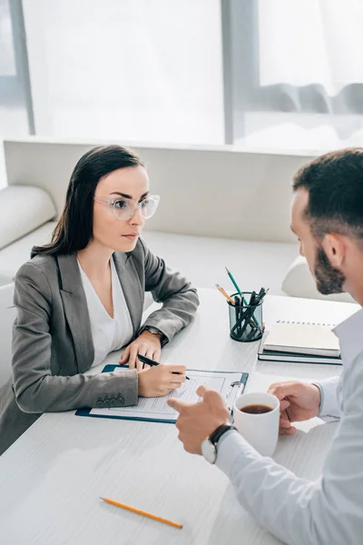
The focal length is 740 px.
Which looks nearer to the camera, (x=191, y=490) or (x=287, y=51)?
(x=191, y=490)

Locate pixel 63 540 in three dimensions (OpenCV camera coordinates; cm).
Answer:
(-18, 41, 114)

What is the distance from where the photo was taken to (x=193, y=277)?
305 centimetres

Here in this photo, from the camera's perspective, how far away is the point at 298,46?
3.79 metres

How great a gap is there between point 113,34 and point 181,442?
3.29 meters

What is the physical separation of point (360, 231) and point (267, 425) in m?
0.38

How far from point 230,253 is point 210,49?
135 centimetres

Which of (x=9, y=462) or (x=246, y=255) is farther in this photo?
(x=246, y=255)

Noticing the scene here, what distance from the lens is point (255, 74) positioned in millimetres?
3957

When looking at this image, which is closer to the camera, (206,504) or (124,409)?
(206,504)

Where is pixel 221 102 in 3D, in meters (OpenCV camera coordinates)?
(0.22, -0.94, 4.10)

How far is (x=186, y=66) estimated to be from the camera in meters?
4.08

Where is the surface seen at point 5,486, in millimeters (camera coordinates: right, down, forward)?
(-304, 370, 1283)

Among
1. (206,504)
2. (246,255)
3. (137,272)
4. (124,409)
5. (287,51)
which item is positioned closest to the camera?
(206,504)

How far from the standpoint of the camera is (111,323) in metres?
1.85

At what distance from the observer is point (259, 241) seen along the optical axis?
11.3 feet

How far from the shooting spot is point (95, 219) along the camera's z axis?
181 cm

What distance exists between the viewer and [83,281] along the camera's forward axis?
71.2 inches

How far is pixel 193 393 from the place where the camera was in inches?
61.5

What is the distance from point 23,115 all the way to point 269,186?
199 cm

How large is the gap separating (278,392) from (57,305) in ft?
1.88

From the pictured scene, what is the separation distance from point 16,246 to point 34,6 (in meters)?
1.72

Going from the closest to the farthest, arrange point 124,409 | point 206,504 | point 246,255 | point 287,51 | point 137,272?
point 206,504, point 124,409, point 137,272, point 246,255, point 287,51
